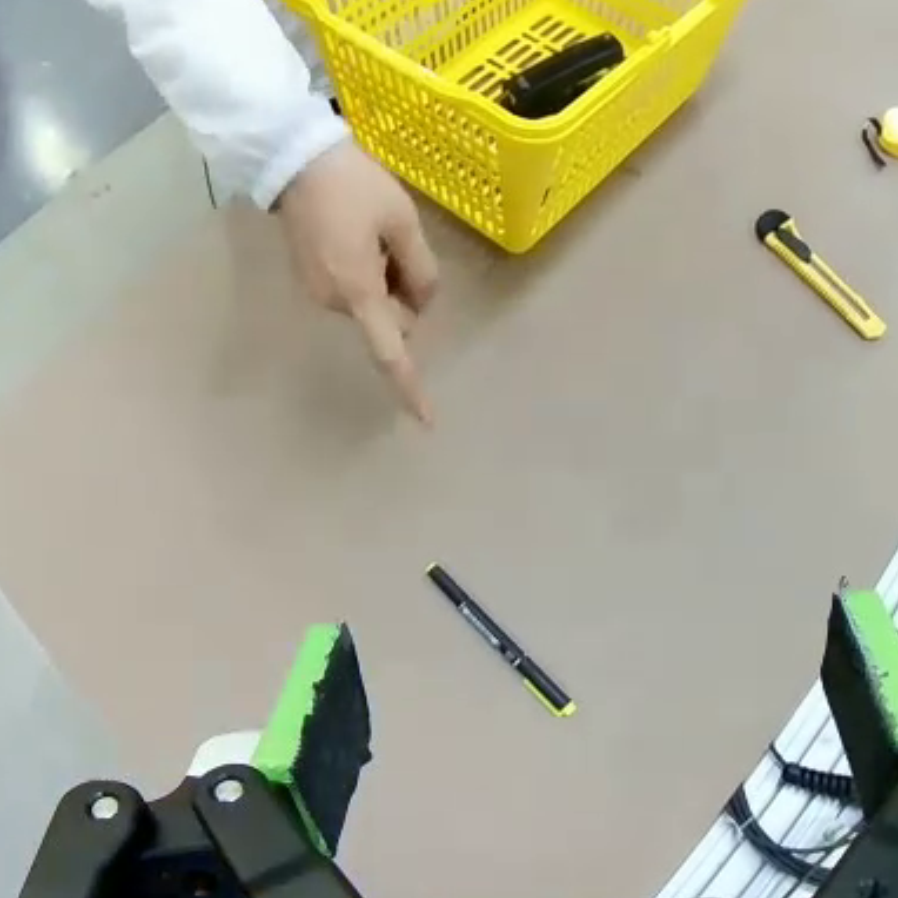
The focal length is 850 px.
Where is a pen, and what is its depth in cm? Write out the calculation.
Location: (499, 642)
Edges: (429, 570), (568, 713)
Size in pixels = sqrt((568 - 429)^2 + (713 - 570)^2) = 199 px
True size: about 13.1 cm
Distance = focal length * true size / size in pixels = 850 * 13.1 / 199 = 56.0 cm
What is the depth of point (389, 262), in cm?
51.5
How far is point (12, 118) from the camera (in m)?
1.91
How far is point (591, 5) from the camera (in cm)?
79.6
